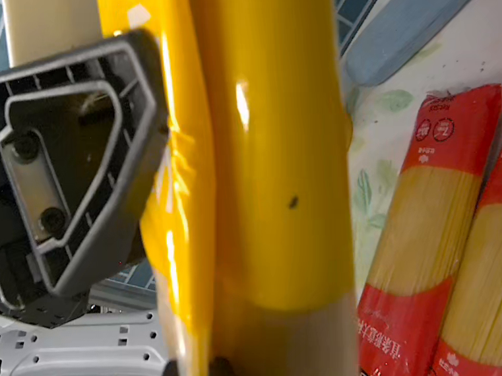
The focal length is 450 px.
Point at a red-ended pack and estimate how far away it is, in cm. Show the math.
Location: (456, 123)
Opposite edges: (376, 250), (455, 272)
Apparent size = √((455 - 376)² + (272 - 250)²) = 82 px
True size ≈ 6.7 cm
Distance from the camera = focal length · true size / apparent size = 450 · 6.7 / 82 = 36.8 cm
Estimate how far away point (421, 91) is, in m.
0.477
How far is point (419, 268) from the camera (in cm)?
37.7
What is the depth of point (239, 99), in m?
0.075
